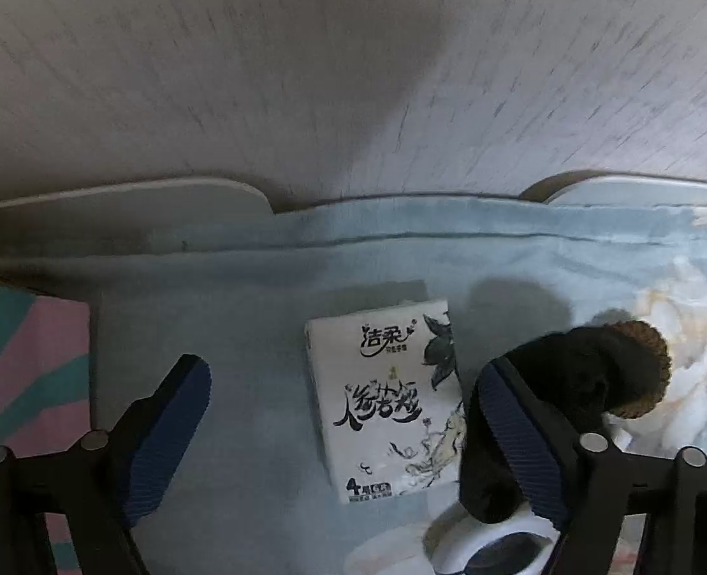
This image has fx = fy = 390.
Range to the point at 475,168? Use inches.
4.6 inches
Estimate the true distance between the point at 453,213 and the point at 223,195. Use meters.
0.076 meters
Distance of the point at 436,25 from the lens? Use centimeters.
6.3 centimeters
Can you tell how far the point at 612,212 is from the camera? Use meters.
0.129 meters
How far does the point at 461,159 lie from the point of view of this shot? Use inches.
4.4 inches
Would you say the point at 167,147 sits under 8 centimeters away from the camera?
no
